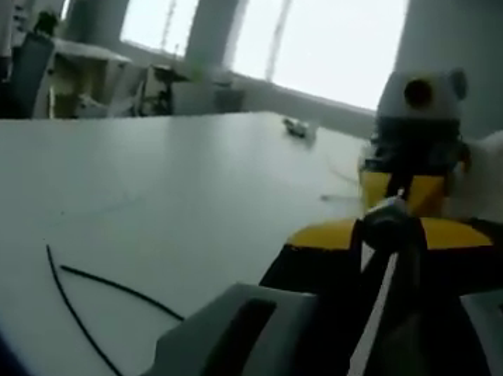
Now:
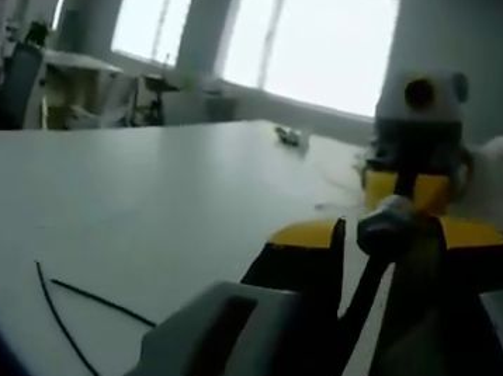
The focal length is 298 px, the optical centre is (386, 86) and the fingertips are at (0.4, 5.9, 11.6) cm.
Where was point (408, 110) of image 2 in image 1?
[407, 108]
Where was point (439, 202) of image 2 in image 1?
[433, 201]
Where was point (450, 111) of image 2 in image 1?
[448, 109]
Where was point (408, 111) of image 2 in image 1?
[407, 109]
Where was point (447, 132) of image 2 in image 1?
[445, 129]
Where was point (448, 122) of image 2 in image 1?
[447, 120]
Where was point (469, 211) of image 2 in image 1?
[465, 205]
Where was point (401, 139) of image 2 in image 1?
[400, 137]
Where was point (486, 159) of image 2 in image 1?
[486, 153]
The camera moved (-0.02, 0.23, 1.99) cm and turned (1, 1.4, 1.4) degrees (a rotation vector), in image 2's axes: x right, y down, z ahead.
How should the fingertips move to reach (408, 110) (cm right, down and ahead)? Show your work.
In image 1: (407, 108)
Lens distortion: small
With the camera's turn undone = (407, 108) rotated by (-1, -1.4, -1.4) degrees = (400, 113)
Disparity in x = 400 − 408 = -8 px, too small to triangulate
Estimated depth ≈ 26.2 cm
Right of the camera = (x − centre x) × depth ÷ focal length = (408 − 386) × 26.2 ÷ 298 = 1.9 cm
Down from the camera = (y − centre y) × depth ÷ focal length = (110 − 86) × 26.2 ÷ 298 = 2.1 cm
Offset = (right, down, depth) − fingertips = (1.9, 2.1, 26.2) − (0.4, 5.9, 11.6) = (1.5, -3.8, 14.6) cm
Between the fingers? no
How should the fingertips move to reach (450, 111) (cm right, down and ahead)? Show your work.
In image 1: (448, 109)
Lens distortion: small
With the camera's turn undone = (448, 109) rotated by (-1, -1.4, -1.4) degrees = (441, 113)
Disparity in x = 441 − 450 = -9 px, too small to triangulate
Estimated depth ≈ 26.2 cm
Right of the camera = (x − centre x) × depth ÷ focal length = (450 − 386) × 26.2 ÷ 298 = 5.6 cm
Down from the camera = (y − centre y) × depth ÷ focal length = (111 − 86) × 26.2 ÷ 298 = 2.2 cm
Offset = (right, down, depth) − fingertips = (5.6, 2.2, 26.2) − (0.4, 5.9, 11.6) = (5.2, -3.7, 14.6) cm
Between the fingers? no
